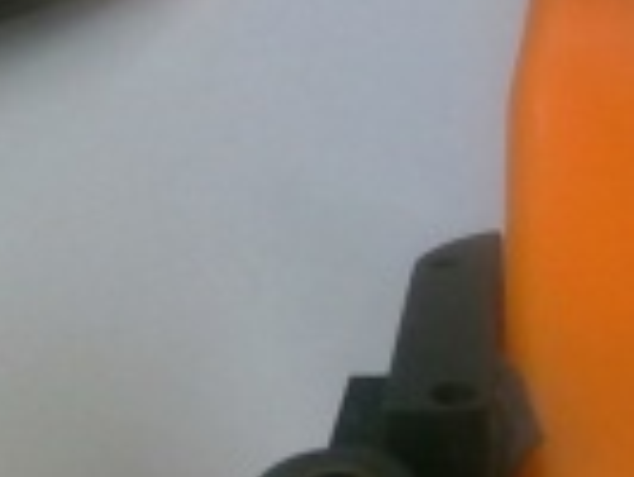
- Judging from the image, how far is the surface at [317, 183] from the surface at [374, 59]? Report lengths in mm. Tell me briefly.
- That's roughly 47 millimetres.
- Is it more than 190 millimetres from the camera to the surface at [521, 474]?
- no
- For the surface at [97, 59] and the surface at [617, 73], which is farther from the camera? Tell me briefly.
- The surface at [97, 59] sits farther back.
